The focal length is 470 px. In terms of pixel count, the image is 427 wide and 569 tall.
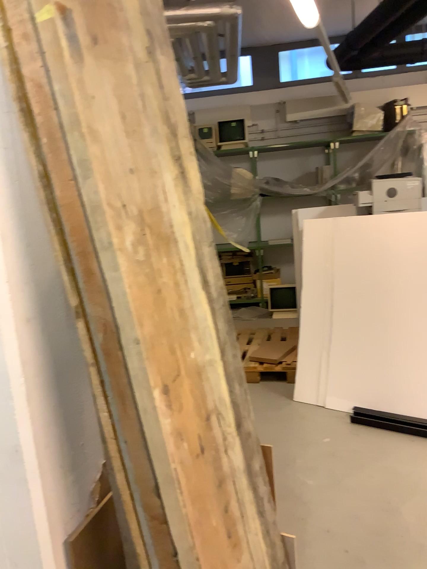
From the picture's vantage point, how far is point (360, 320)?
338 centimetres

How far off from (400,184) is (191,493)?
3766mm

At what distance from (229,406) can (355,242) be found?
2.40 meters

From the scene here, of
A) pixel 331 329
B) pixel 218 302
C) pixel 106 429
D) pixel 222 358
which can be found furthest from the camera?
pixel 331 329

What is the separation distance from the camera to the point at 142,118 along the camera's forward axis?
1109 mm

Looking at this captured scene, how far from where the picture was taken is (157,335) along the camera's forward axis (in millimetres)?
1062

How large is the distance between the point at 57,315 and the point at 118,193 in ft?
1.42

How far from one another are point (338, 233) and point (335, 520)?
197cm

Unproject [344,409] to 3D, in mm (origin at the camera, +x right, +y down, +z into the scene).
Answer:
(941, 931, 3363)

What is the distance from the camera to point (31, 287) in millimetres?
1167

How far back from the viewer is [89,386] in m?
1.10

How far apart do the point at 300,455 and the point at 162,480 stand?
6.48ft

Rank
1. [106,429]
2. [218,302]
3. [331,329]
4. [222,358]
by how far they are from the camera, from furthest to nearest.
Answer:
1. [331,329]
2. [218,302]
3. [222,358]
4. [106,429]

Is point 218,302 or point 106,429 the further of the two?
point 218,302

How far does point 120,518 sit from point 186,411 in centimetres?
55

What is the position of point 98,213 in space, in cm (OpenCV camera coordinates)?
(-24, -13, 97)

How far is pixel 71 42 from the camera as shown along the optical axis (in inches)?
37.9

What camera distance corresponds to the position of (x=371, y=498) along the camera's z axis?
237 centimetres

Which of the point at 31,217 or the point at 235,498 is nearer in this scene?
the point at 31,217

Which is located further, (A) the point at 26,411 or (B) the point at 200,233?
(B) the point at 200,233

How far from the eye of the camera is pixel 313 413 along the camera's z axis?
3.36m

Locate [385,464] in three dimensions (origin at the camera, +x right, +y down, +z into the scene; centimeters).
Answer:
(97, 105, 265)

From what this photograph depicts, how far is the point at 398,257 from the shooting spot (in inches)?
127
